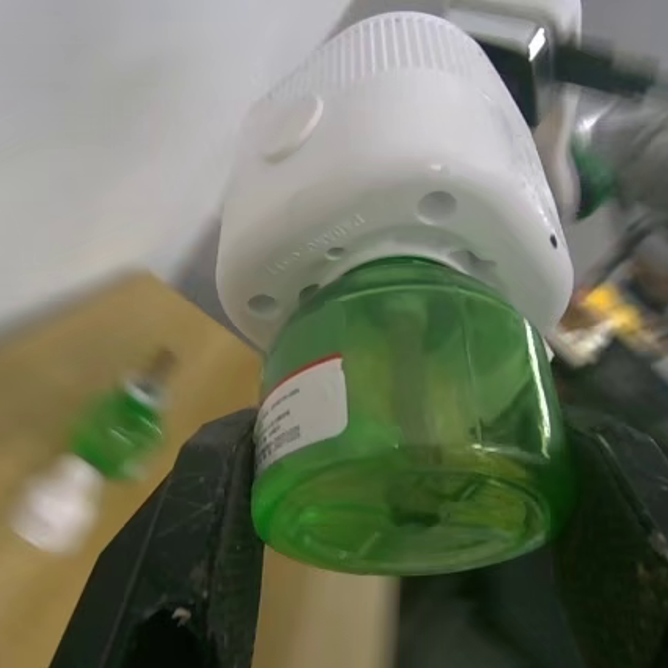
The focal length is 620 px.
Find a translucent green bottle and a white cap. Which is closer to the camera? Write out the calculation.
Translucent green bottle: at (410, 446), depth: about 6.7 cm
White cap: at (55, 516), depth: about 28.3 cm
Comparison: 6.7 < 28.3
Answer: translucent green bottle
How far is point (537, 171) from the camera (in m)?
0.098
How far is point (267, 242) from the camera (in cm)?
9.0
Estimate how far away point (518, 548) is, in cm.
8.4
